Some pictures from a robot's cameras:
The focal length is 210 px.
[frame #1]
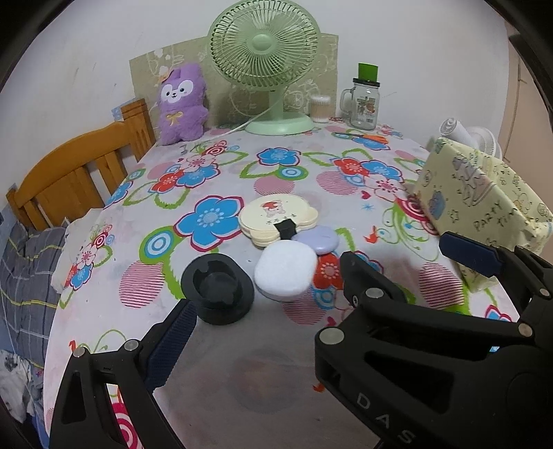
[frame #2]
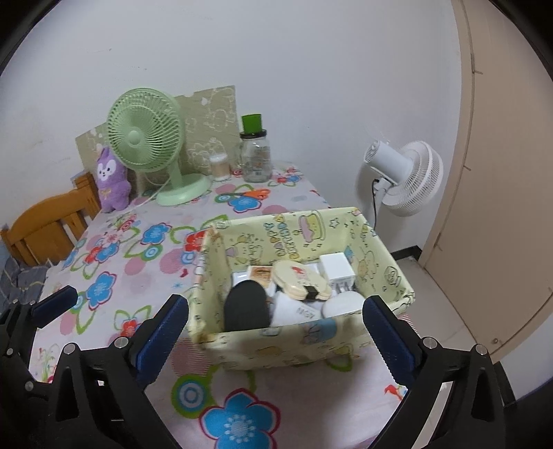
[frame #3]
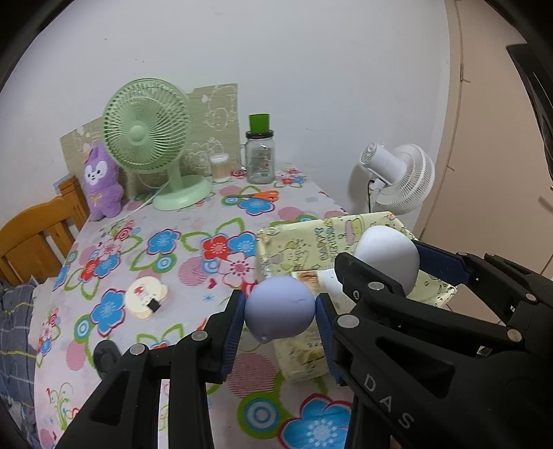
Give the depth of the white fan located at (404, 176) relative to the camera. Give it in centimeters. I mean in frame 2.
58.3 centimeters.
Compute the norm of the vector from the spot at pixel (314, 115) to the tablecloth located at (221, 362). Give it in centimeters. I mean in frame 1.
57.9 centimeters.
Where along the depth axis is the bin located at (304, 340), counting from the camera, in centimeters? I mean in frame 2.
14.4 centimeters.
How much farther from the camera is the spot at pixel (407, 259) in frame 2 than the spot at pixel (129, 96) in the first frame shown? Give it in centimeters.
85.2 centimeters.
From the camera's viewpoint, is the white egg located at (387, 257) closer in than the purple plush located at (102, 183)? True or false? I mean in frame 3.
True.
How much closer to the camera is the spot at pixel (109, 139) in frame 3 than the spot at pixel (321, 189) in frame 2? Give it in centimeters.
49.0 centimeters.
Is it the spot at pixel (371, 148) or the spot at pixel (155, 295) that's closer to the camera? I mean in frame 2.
The spot at pixel (155, 295).
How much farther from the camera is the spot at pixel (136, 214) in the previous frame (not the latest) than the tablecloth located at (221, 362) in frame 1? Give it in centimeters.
38.0 centimeters.
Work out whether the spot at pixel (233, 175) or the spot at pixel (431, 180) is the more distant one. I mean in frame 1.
The spot at pixel (233, 175).
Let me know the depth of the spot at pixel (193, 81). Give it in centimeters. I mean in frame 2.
47.2 centimeters.
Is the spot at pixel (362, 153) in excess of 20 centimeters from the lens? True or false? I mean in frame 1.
True.
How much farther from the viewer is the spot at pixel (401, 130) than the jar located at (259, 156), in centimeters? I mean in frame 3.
22.3 centimeters.
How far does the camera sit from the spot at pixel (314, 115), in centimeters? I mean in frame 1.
49.6 centimeters.
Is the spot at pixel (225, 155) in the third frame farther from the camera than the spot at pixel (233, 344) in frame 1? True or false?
True.
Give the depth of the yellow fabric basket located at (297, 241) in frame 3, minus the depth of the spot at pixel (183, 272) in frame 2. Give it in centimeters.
-6.8 centimeters.
